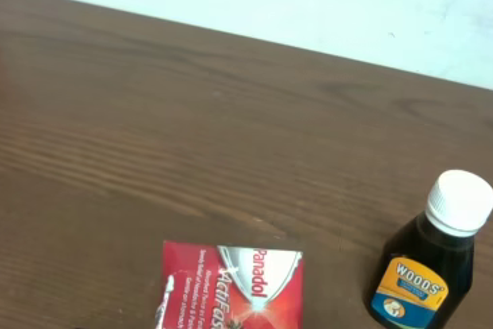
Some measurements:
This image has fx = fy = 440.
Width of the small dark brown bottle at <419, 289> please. 1.8 in
